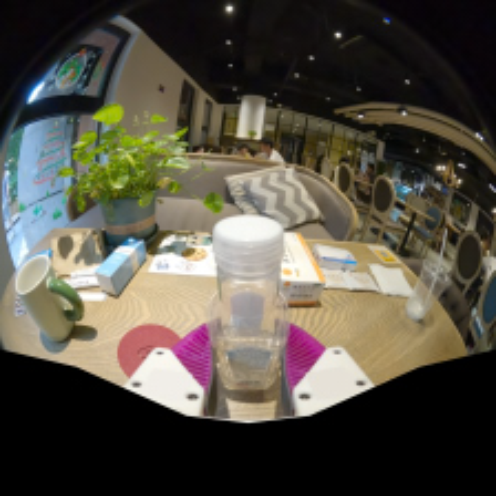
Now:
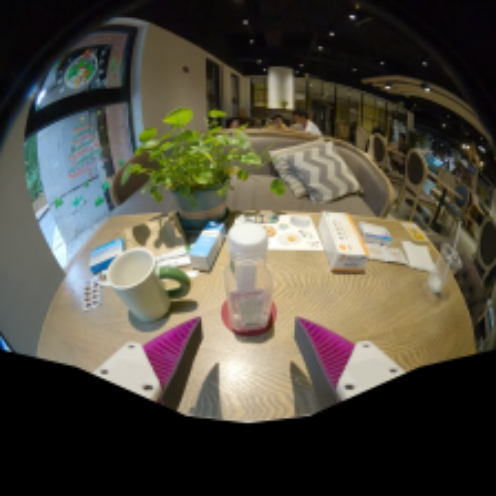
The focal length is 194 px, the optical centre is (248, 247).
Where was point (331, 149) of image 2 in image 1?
[291, 175]
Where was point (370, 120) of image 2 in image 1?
[338, 152]
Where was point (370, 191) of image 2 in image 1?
[332, 218]
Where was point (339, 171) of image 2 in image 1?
[299, 198]
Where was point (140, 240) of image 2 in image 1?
[63, 253]
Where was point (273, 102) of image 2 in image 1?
[242, 132]
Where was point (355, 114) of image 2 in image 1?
[323, 146]
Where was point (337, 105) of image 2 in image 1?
[306, 137]
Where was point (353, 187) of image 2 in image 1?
[313, 213]
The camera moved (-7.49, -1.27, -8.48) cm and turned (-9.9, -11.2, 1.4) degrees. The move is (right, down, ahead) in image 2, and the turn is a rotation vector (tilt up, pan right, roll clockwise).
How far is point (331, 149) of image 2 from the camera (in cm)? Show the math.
Same point in image 1: (291, 175)
Lens distortion: too large to triangulate
Estimated depth ≈ 109.7 cm
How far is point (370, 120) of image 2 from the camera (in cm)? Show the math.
Same point in image 1: (338, 152)
Lens distortion: too large to triangulate
Estimated depth ≈ 417.8 cm
